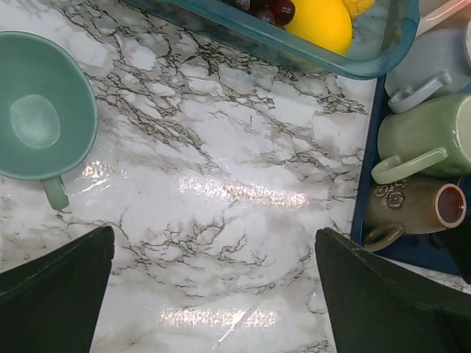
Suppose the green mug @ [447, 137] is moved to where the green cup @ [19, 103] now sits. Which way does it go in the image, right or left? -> Left.
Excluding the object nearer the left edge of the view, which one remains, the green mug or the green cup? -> The green mug.
